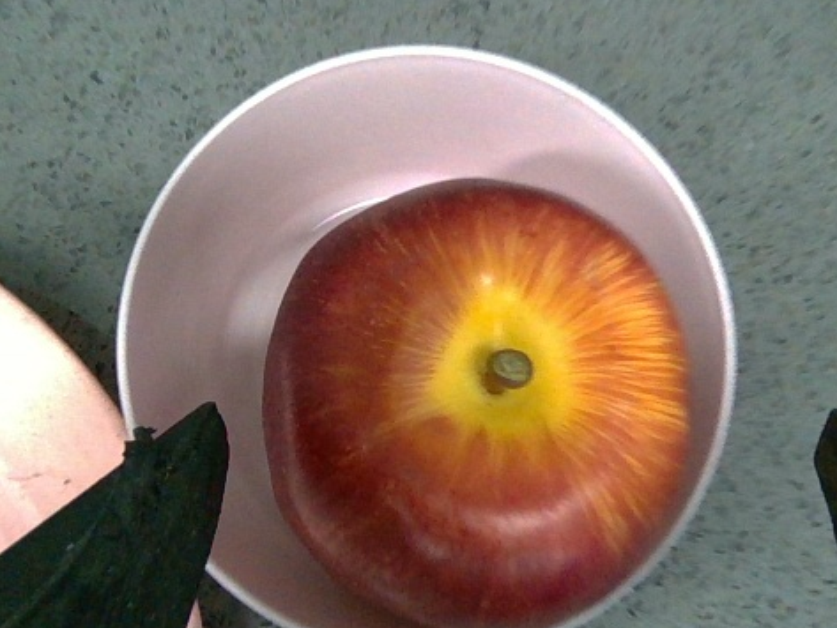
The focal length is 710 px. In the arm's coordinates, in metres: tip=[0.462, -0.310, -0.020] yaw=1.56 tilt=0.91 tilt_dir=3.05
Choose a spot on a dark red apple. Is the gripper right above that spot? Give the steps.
Dark red apple: pixel (478, 400)
Spot straight below the gripper: (520, 433)
Gap right in the image ~ -0.006 m
Gap up in the image ~ 0.004 m
Image right, in the arm's axes = (cos(yaw), sin(yaw)) = (cos(1.56), sin(1.56)) = (0.011, 1.000)
Image up, in the arm's axes = (-sin(yaw), cos(yaw)) = (-1.000, 0.011)
Move = gap right * image right + gap up * image up = -0.006 * (0.011, 1.000) + 0.004 * (-1.000, 0.011) = (-0.004, -0.006) m
Goal = tip + move = (0.462, -0.310) + (-0.004, -0.006) = (0.458, -0.316) m
Length of the move = sqrt((-0.004)**2 + (-0.006)**2) = 0.007 m
Lined up (within 0.02 m)? 0.007 < 0.02, so yes
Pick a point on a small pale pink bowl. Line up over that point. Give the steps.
Small pale pink bowl: pixel (238, 222)
Spot straight below the gripper: (520, 433)
Gap right in the image ~ -0.052 m
Gap up in the image ~ 0.048 m
Image right, in the arm's axes = (cos(yaw), sin(yaw)) = (cos(1.56), sin(1.56)) = (0.011, 1.000)
Image up, in the arm's axes = (-sin(yaw), cos(yaw)) = (-1.000, 0.011)
Move = gap right * image right + gap up * image up = -0.052 * (0.011, 1.000) + 0.048 * (-1.000, 0.011) = (-0.049, -0.051) m
Goal = tip + move = (0.462, -0.310) + (-0.049, -0.051) = (0.413, -0.361) m
Length of the move = sqrt((-0.049)**2 + (-0.051)**2) = 0.071 m
Lined up before the move (within 0.02 m)? 0.071 >= 0.02, so no
